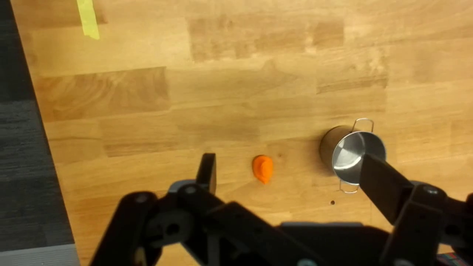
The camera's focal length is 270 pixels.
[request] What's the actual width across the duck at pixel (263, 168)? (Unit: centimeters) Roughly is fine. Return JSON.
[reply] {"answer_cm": 4}
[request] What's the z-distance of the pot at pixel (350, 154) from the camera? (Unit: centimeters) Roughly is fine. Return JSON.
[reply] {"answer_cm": 52}
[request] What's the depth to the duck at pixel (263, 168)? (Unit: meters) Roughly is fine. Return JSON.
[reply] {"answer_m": 0.50}
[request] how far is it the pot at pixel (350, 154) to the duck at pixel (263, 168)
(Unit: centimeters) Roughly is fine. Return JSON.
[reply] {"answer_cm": 17}
